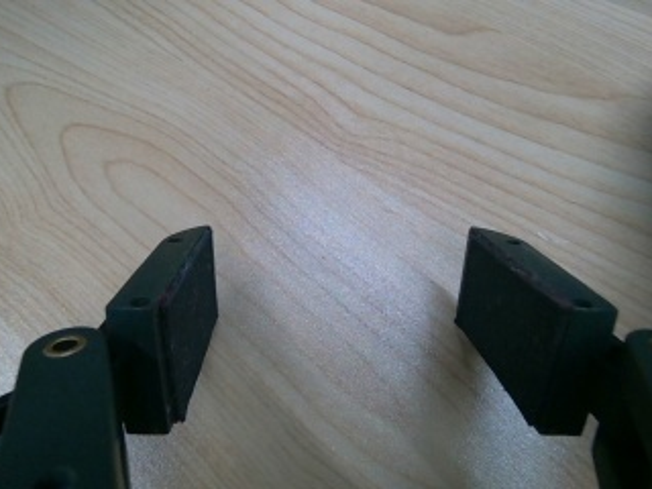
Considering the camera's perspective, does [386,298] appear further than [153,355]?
Yes

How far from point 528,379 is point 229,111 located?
0.11 meters

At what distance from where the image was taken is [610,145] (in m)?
0.14

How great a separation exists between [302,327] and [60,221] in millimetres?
72

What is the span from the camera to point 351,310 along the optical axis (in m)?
0.11

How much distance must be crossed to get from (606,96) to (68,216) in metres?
0.17

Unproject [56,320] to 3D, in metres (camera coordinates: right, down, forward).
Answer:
(-0.066, 0.019, 0.104)

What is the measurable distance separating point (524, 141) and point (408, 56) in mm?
49

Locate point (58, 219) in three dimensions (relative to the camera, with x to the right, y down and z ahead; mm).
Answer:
(-73, -7, 117)

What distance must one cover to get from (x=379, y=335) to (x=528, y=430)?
38 millimetres

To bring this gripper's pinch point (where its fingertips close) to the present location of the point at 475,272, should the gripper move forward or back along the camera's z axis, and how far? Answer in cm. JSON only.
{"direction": "back", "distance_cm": 2.4}

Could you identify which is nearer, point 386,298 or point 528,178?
point 386,298

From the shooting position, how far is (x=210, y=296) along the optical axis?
0.09m

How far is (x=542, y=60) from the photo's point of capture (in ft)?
0.51

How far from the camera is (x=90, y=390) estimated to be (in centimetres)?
5.4

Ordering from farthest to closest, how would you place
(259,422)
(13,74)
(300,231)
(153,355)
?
(13,74) > (300,231) > (259,422) > (153,355)

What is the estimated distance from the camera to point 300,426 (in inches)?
3.77

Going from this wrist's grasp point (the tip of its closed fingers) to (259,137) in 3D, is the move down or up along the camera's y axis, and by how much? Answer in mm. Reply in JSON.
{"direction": "up", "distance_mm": 39}

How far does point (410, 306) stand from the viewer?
0.363ft

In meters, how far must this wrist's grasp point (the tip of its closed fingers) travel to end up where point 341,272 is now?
0.002

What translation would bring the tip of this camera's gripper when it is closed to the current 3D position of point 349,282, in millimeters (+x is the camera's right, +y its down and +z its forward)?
(3, 3, 0)

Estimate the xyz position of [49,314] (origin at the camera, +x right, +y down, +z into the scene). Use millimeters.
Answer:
(-68, 17, 104)

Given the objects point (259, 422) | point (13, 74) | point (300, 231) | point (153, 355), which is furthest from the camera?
point (13, 74)

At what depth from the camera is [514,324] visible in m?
0.08

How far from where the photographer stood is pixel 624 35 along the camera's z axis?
0.16 metres

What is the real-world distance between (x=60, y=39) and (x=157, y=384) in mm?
144

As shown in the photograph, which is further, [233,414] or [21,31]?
[21,31]
